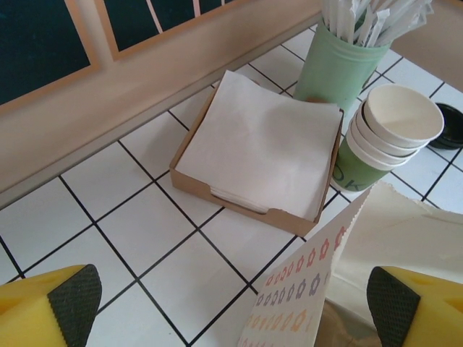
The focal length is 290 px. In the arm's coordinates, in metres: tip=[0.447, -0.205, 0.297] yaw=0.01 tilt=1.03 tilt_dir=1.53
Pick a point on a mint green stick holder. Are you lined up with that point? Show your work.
Mint green stick holder: at (338, 66)
Going straight down, the gripper lands at: (210, 334)
Offset right in the picture ≈ 0.166 m
Offset up in the picture ≈ 0.330 m
Picture right, in the arm's axes = (cos(yaw), sin(yaw)) = (cos(0.01), sin(0.01)) = (1.000, 0.010)
Picture up, in the arm's axes = (-sin(yaw), cos(yaw)) = (-0.010, 1.000)
Move = offset right * picture right + offset up * picture up = 0.166 * (1.000, 0.010) + 0.330 * (-0.010, 1.000) = (0.163, 0.332) m
New position = tip + move = (0.447, -0.205) + (0.163, 0.332) = (0.610, 0.127) m
Distance to move = sqrt(0.163^2 + 0.332^2) = 0.370 m
Lined up (within 0.02 m)? 0.370 >= 0.02, so no
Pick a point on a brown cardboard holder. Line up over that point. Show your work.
Brown cardboard holder: at (278, 218)
Going straight down, the gripper lands at: (210, 334)
Offset right in the picture ≈ 0.083 m
Offset up in the picture ≈ 0.132 m
Picture right, in the arm's axes = (cos(yaw), sin(yaw)) = (cos(0.01), sin(0.01)) = (1.000, 0.010)
Picture up, in the arm's axes = (-sin(yaw), cos(yaw)) = (-0.010, 1.000)
Move = offset right * picture right + offset up * picture up = 0.083 * (1.000, 0.010) + 0.132 * (-0.010, 1.000) = (0.082, 0.133) m
New position = tip + move = (0.447, -0.205) + (0.082, 0.133) = (0.529, -0.072) m
Distance to move = sqrt(0.082^2 + 0.133^2) = 0.156 m
Already lined up (within 0.02 m)? 0.156 >= 0.02, so no
